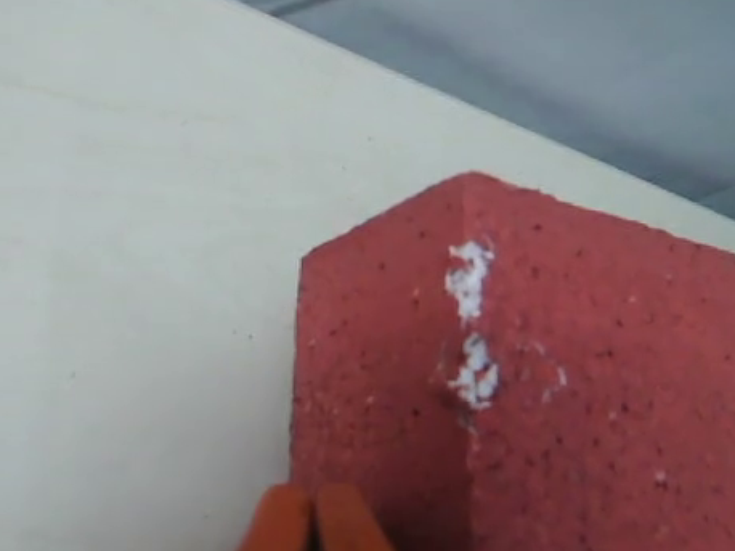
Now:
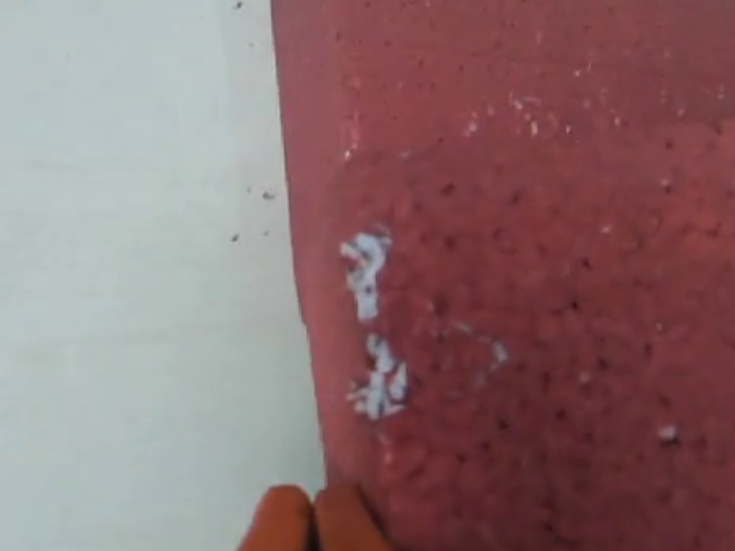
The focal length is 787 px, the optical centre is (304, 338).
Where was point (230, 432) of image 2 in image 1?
out of view
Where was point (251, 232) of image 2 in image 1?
out of view
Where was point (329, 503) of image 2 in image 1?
on the gripper
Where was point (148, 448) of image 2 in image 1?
out of view
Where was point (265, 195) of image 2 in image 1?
out of view
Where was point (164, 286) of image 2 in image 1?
out of view
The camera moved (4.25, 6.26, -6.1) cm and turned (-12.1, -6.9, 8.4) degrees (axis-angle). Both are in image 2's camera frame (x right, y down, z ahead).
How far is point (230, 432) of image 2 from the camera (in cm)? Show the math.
Match in image 1: out of view, so can't triangulate
Depth ≈ 26.1 cm
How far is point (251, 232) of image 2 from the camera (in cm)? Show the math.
Match in image 1: out of view, so can't triangulate
Depth ≈ 27.0 cm
